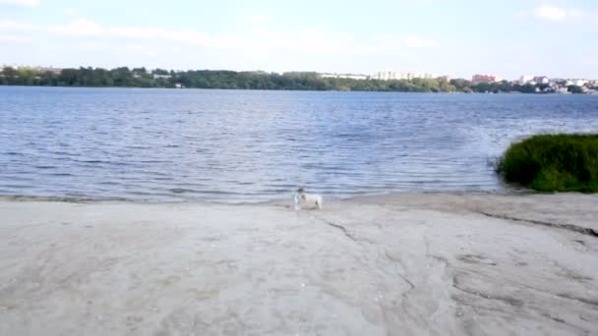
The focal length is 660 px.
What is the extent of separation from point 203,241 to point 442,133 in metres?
40.9

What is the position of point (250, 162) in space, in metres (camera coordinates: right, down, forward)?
(-2.13, -0.24, 28.97)

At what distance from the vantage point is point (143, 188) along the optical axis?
21.2 metres

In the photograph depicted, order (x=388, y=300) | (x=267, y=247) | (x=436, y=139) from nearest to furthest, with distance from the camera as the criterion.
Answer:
1. (x=388, y=300)
2. (x=267, y=247)
3. (x=436, y=139)

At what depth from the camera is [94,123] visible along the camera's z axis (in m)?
58.2

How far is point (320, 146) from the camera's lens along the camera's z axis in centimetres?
3853

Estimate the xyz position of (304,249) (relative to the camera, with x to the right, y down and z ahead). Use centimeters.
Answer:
(8, 125, 1023)

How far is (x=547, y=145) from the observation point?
70.8 feet

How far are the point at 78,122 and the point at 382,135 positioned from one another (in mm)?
27937

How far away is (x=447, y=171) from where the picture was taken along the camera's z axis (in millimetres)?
26266

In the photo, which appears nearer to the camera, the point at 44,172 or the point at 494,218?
the point at 494,218

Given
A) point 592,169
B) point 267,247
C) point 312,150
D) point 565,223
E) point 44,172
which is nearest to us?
point 267,247

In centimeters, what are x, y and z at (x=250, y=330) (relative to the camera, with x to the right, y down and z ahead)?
(-50, 167, 682)

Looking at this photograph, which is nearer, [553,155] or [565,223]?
[565,223]

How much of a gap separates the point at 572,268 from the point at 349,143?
32001 mm

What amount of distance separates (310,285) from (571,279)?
3.53 metres

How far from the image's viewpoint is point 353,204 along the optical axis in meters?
16.8

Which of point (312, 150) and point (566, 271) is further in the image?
point (312, 150)

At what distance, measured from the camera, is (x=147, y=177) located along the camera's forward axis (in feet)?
77.9

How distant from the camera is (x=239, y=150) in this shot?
3481 cm

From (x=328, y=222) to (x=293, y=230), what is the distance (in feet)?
4.16

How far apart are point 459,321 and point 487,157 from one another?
977 inches

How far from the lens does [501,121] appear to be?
67.9m
